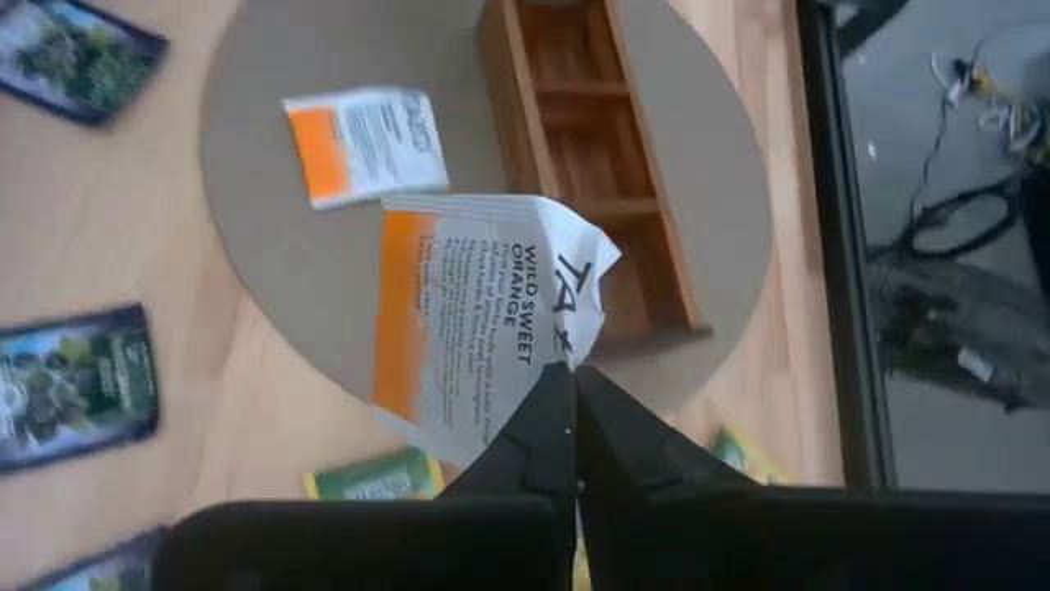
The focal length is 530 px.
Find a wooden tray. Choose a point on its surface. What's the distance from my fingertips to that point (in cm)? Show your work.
Where the fingertips would meet: pixel (573, 390), depth ≈ 10.9 cm
Wooden tray: pixel (563, 92), depth ≈ 31.4 cm
Forward = object depth - fingertip depth = 31.4 - 10.9 = 20.5 cm
Right of the fingertips ≈ 1.4 cm
Down from the fingertips ≈ -14.1 cm
Straight-line distance = sqrt(forward^2 + right^2 + down^2) = sqrt(20.5^2 + 1.4^2 + (-14.1)^2) = 24.9 cm
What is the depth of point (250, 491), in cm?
25.3
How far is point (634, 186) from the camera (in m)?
0.331
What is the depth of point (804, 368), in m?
0.370
